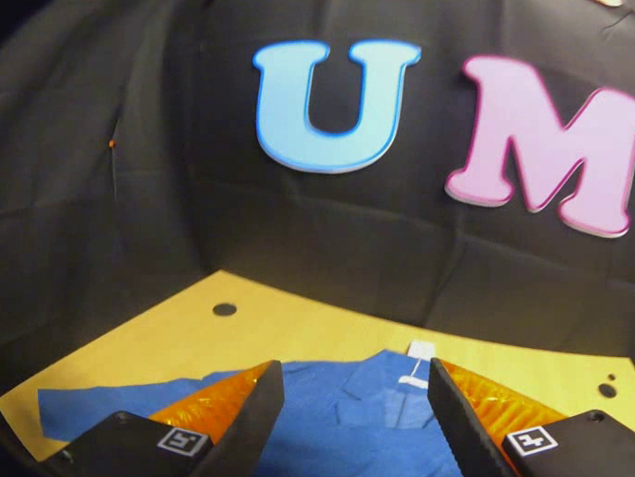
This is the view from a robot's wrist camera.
The shirt at (348, 457) has a depth from the camera of 241 millimeters.
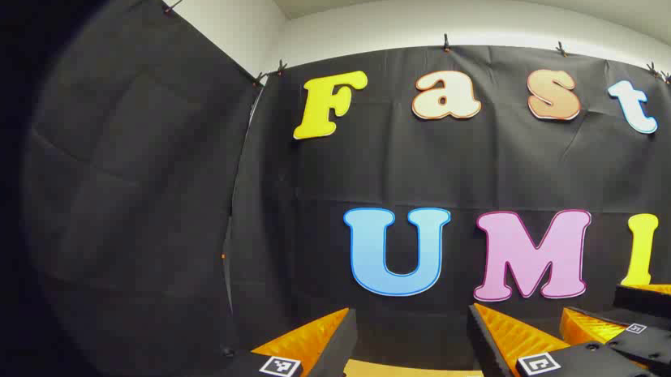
The spot at pixel (342, 51) has a depth from the camera of 1214 millimeters.
